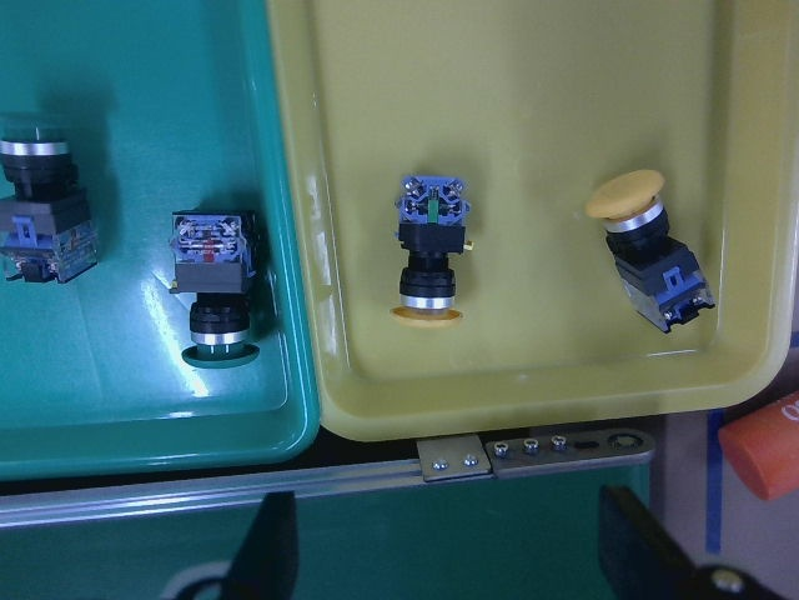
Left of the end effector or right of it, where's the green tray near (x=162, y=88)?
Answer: left
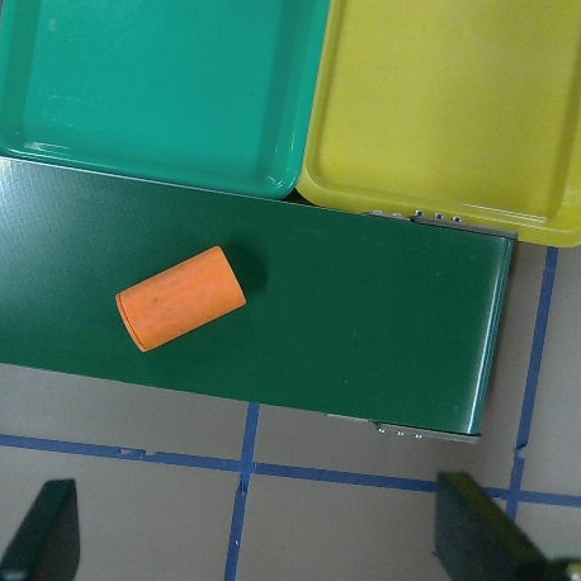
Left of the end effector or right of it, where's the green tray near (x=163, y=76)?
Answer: left
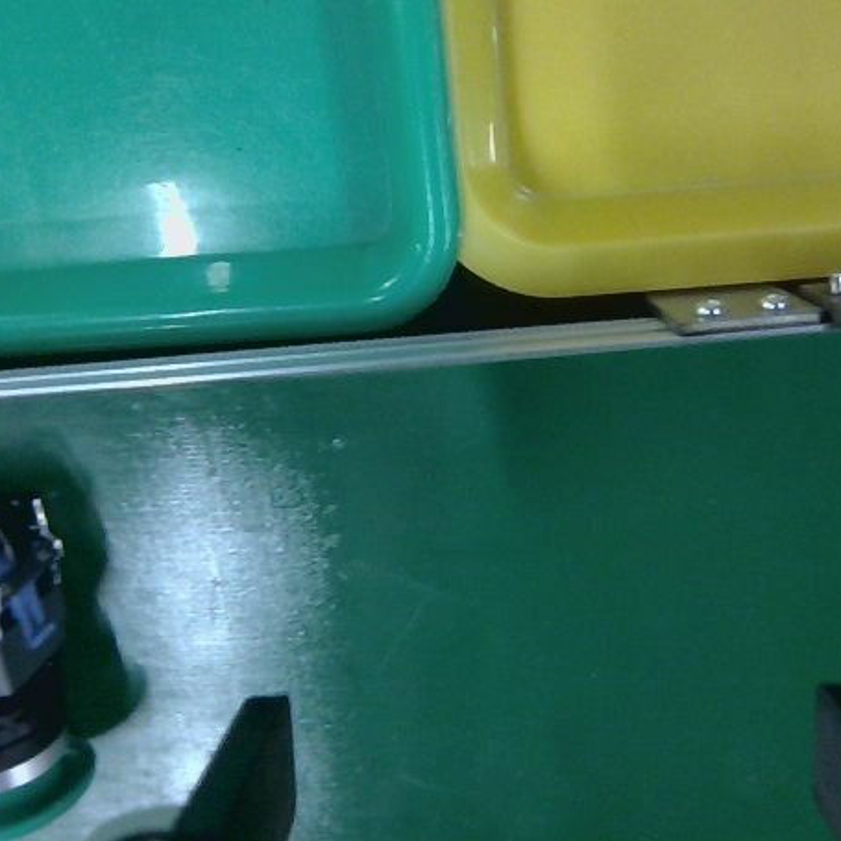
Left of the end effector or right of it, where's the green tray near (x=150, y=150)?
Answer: left
